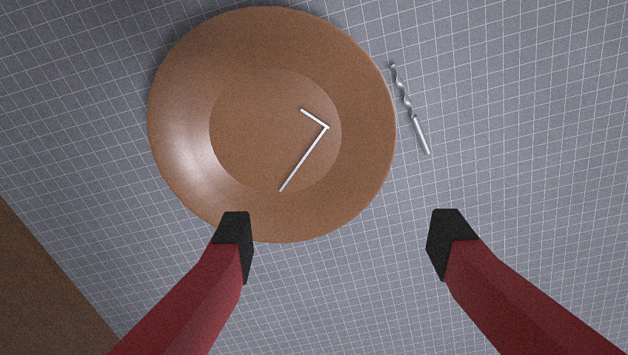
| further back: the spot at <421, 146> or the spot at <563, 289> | the spot at <563, 289> |
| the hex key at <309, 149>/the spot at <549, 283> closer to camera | the hex key at <309, 149> |
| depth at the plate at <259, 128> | 28 centimetres |
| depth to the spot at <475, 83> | 27 centimetres |
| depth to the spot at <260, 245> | 34 centimetres |
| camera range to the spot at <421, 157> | 30 centimetres |
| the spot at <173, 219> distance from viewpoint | 33 centimetres |
